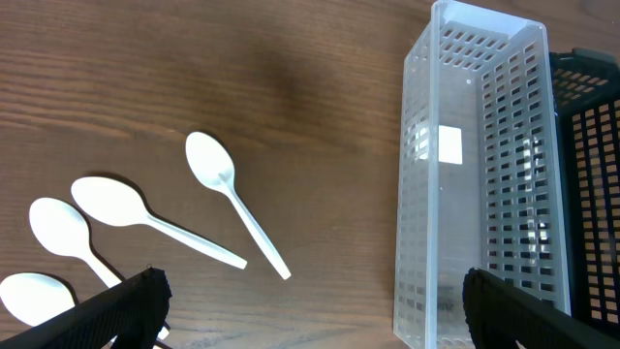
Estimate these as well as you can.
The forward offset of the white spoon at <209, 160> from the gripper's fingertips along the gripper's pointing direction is 8.6 inches.
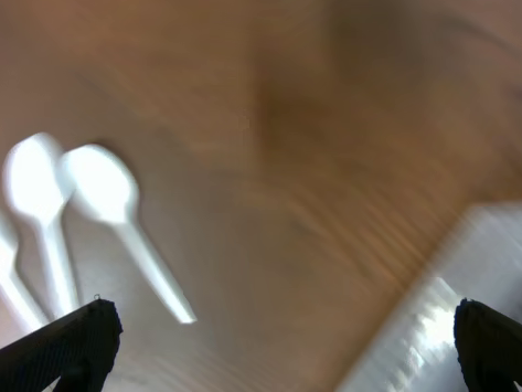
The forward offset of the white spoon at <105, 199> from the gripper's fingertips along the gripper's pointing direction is 7.4 inches.
